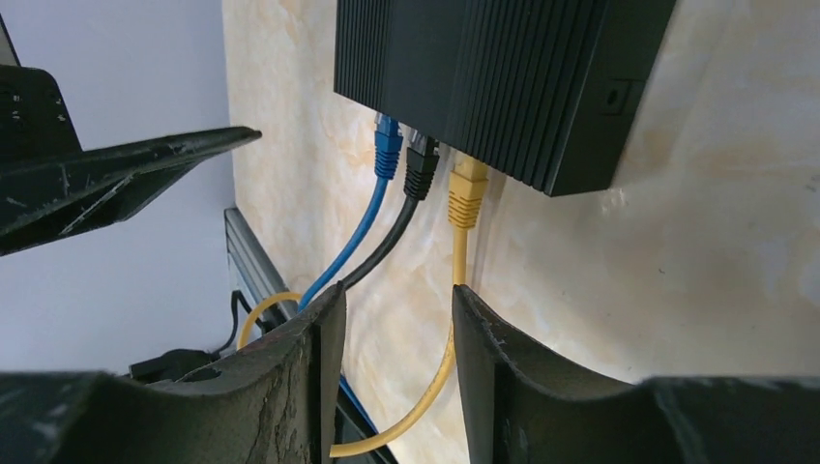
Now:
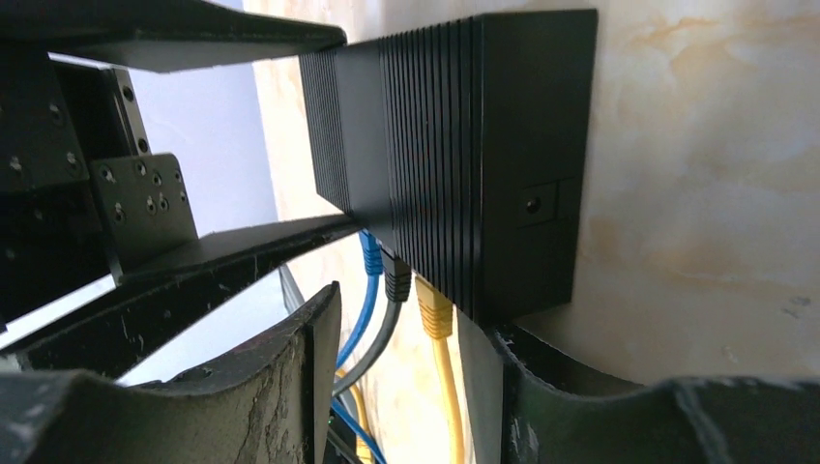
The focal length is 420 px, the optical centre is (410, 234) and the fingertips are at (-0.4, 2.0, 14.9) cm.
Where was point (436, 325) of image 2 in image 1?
[466, 215]
